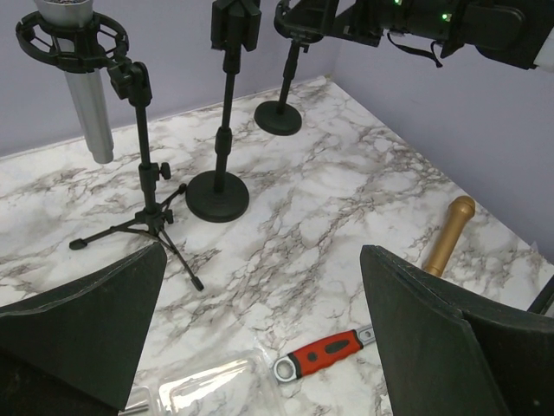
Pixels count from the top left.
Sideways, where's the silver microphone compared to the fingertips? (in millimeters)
left 211

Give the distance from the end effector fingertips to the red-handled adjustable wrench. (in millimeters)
354

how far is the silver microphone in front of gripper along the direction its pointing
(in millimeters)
252

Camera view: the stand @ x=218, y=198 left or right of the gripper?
left

